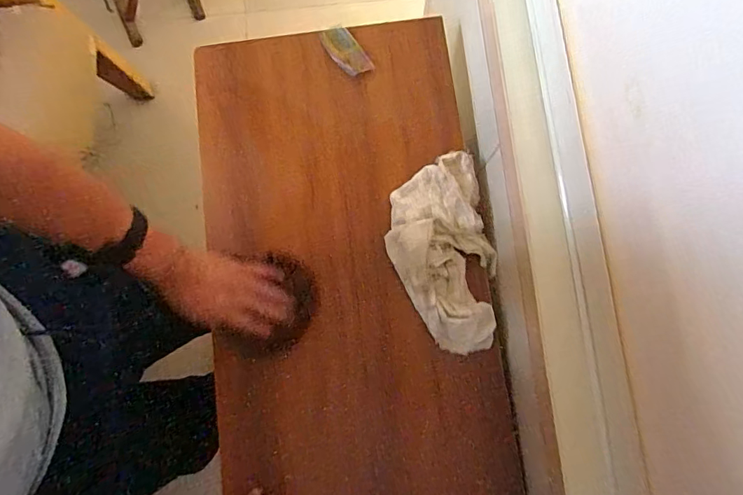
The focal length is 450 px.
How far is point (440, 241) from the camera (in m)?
0.605
